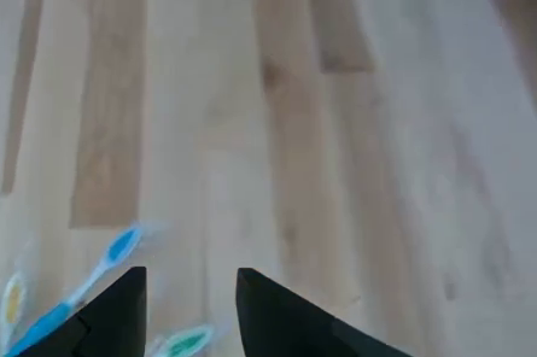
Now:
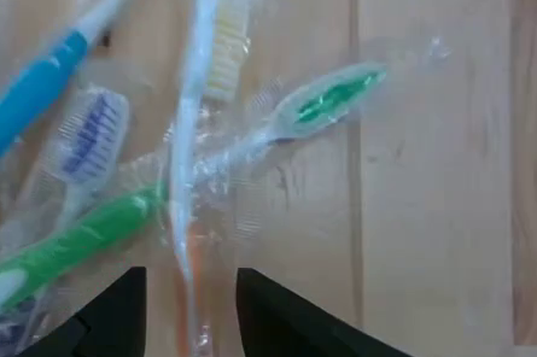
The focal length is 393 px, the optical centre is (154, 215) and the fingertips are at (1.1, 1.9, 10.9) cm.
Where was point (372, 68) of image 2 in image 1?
[209, 328]
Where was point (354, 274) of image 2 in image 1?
out of view
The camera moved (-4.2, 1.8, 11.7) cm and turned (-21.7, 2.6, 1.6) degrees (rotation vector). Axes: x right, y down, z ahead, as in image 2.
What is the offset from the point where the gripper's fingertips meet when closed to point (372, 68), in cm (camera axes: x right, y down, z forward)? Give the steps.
Same point in image 1: (209, 328)
Lens distortion: small
With the camera's turn undone = (209, 328) rotated by (21.7, -2.6, -1.6) degrees = (190, 175)
Parallax in x = 190 − 372 = -182 px
Pixels from centre = 190 − 154 = 36 px
Depth = (focal length × move right − pixels from centre × move ahead) / parallax = (393 × (-4.2) − 36 × 11.7) / (-182) = (-1650.6 − 421.2) / (-182) = -2071.8 / (-182) = 11.4 cm
Right of the camera = (x − centre x) × depth / focal length = (372 − 154) × 11.4 / 393 = 6.3 cm
Down from the camera = (y − centre y) × depth / focal length = (68 − 215) × 11.4 / 393 = -4.3 cm
Offset = (right, down, depth) − fingertips = (6.3, -4.3, 11.4) − (1.1, 1.9, 10.9) = (5.2, -6.2, 0.5) cm
Between the fingers? no
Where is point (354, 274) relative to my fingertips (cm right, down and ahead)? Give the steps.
Same point in image 1: out of view, so can't triangulate
Depth ≈ 11.9 cm
Right of the camera = (x − centre x) × depth / focal length = (354 − 154) × 11.9 / 393 = 6.1 cm
Down from the camera = (y − centre y) × depth / focal length = (274 − 215) × 11.9 / 393 = 1.8 cm
Offset = (right, down, depth) − fingertips = (6.1, 1.8, 11.9) − (1.1, 1.9, 10.9) = (5.0, -0.1, 1.0) cm
Between the fingers? no
